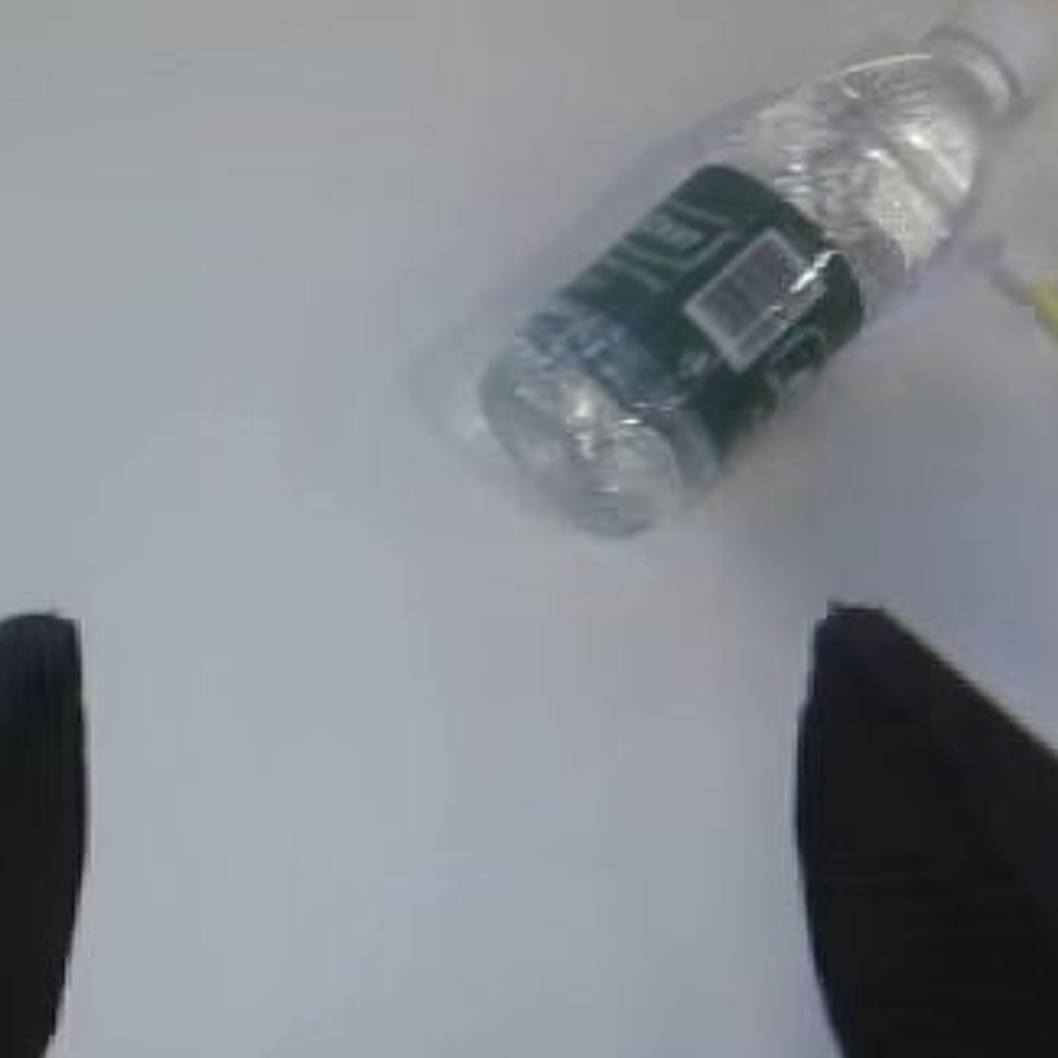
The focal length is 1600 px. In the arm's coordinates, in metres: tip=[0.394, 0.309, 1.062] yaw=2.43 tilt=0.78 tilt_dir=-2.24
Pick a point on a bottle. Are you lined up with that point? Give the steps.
Bottle: at (646, 372)
Spot straight below the gripper: (467, 915)
Gap right in the picture ≈ 0.043 m
Gap up in the picture ≈ 0.116 m
Picture right, in the arm's axes = (cos(yaw), sin(yaw)) = (cos(2.43), sin(2.43)) = (-0.757, 0.653)
Picture up, in the arm's axes = (-sin(yaw), cos(yaw)) = (-0.653, -0.757)
Move = gap right × picture right + gap up × picture up = 0.043 × (-0.757, 0.653) + 0.116 × (-0.653, -0.757) = (-0.108, -0.060) m
Target = tip + move = (0.394, 0.309) + (-0.108, -0.060) = (0.286, 0.249) m
Distance to move = √((-0.108)² + (-0.060)²) = 0.124 m
Lined up (within 0.02 m)? 0.124 ≥ 0.02, so no
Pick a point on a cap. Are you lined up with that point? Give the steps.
Cap: at (1007, 40)
Spot straight below the gripper: (467, 915)
Gap right in the picture ≈ 0.144 m
Gap up in the picture ≈ 0.215 m
Picture right, in the arm's axes = (cos(yaw), sin(yaw)) = (cos(2.43), sin(2.43)) = (-0.757, 0.653)
Picture up, in the arm's axes = (-sin(yaw), cos(yaw)) = (-0.653, -0.757)
Move = gap right × picture right + gap up × picture up = 0.144 × (-0.757, 0.653) + 0.215 × (-0.653, -0.757) = (-0.249, -0.069) m
Target = tip + move = (0.394, 0.309) + (-0.249, -0.069) = (0.145, 0.240) m
Distance to move = √((-0.249)² + (-0.069)²) = 0.258 m
Lined up (within 0.02 m)? 0.258 ≥ 0.02, so no
